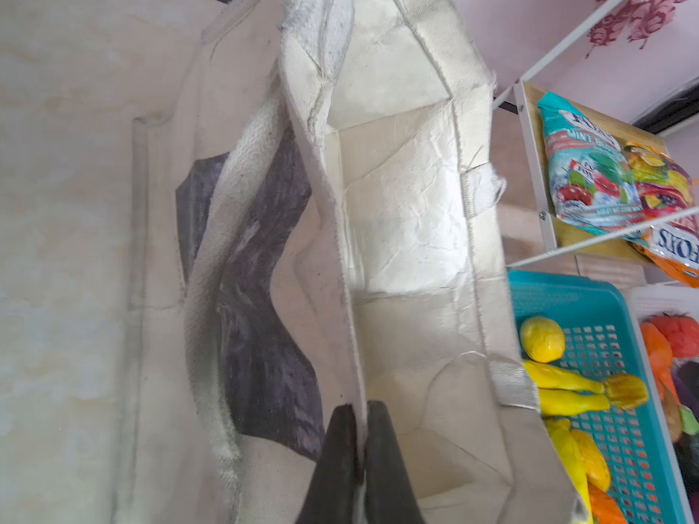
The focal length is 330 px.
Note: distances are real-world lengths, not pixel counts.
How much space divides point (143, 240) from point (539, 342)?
50.0 cm

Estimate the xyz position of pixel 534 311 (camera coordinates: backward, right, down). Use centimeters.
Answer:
(-48.2, 27.1, 6.7)

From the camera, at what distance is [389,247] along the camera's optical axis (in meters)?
0.286

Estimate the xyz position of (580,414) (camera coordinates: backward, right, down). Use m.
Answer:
(-0.468, 0.323, 0.198)

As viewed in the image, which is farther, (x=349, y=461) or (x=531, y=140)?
(x=531, y=140)

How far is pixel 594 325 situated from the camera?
0.464m

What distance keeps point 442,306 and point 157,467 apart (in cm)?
28.2

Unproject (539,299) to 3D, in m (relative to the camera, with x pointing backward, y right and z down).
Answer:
(-0.441, 0.255, 0.047)

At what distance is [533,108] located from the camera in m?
0.375

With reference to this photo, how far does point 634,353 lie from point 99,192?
0.653 m

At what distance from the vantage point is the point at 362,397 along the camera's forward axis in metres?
0.087

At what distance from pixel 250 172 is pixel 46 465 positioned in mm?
314

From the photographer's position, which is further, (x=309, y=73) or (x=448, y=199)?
(x=448, y=199)

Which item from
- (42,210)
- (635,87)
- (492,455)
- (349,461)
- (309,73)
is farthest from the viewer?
(635,87)

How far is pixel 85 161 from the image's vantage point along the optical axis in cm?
33.5

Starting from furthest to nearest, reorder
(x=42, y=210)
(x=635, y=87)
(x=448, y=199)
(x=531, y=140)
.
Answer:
(x=635, y=87) > (x=531, y=140) > (x=42, y=210) > (x=448, y=199)

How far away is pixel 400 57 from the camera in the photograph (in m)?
0.215

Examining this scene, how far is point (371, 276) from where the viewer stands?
28.9 centimetres

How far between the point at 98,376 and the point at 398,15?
1.182 feet

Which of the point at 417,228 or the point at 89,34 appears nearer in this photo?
the point at 417,228

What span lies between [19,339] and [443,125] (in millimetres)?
391

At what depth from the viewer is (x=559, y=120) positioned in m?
0.352

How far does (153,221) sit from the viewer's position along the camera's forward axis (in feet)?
1.136
